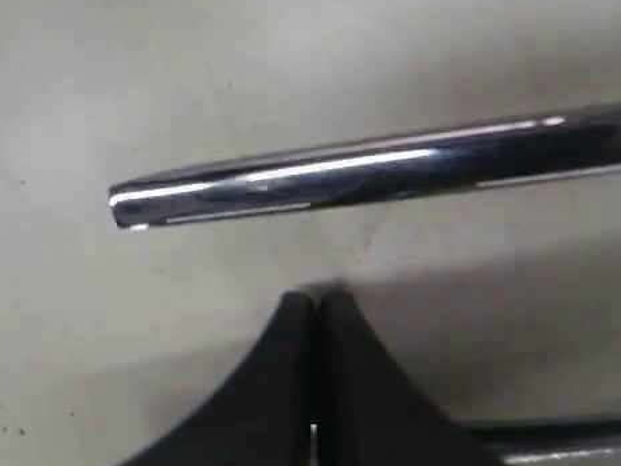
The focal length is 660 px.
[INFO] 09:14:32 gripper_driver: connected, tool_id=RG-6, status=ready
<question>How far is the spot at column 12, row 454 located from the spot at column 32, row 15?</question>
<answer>10.0 cm</answer>
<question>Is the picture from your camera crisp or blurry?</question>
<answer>It is rather blurry, with soft edges and little fine detail.</answer>
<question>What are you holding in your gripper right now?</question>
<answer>I don't appear to be holding anything; the dark fingertips look closed together with nothing visible between them.</answer>
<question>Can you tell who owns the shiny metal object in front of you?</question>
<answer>No, I can't tell who owns it from the photo.</answer>
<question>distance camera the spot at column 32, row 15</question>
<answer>12.9 cm</answer>
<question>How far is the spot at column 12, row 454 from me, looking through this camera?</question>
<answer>15.9 cm</answer>
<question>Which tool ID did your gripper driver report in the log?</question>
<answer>The log gives the tool ID as RG-6.</answer>
